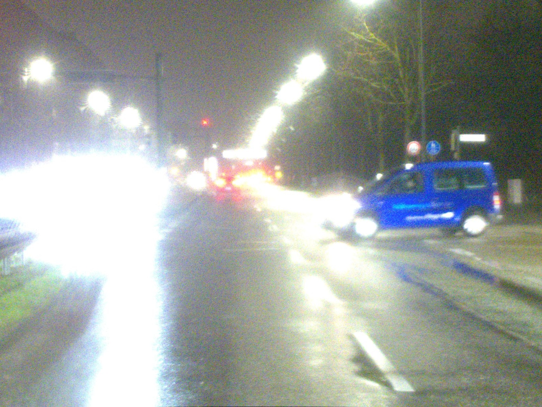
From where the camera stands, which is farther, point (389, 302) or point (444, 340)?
point (389, 302)

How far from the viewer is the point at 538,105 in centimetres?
7562

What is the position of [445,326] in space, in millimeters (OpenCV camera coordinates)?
(1850, 1292, 12312)

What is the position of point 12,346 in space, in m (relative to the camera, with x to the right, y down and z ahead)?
(-2.25, 1.24, 10.07)

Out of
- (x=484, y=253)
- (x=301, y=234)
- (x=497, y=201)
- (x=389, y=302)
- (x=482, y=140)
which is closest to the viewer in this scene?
(x=389, y=302)

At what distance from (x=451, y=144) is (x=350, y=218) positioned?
2599 cm

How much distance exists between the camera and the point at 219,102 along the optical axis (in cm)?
4214

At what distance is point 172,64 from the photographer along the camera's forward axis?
45.2m

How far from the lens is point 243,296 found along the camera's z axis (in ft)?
48.7

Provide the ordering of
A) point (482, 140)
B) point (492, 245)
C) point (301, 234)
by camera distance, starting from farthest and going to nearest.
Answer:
point (482, 140) → point (301, 234) → point (492, 245)

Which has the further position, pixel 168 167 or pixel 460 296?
pixel 168 167

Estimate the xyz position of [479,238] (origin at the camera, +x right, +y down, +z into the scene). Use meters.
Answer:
(4.93, 0.83, 27.51)

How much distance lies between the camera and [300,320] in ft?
41.7

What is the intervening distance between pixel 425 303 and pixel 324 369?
508 cm

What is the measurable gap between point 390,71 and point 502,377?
47125mm

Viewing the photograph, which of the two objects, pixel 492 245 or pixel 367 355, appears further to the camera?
pixel 492 245

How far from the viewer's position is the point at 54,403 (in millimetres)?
8021

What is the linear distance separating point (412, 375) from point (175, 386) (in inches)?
78.1

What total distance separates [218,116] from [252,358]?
32.5 m

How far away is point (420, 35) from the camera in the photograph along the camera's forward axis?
56.7 metres

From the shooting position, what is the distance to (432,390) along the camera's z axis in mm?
8711

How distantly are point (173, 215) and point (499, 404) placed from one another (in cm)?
3435

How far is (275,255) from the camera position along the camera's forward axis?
21.9m
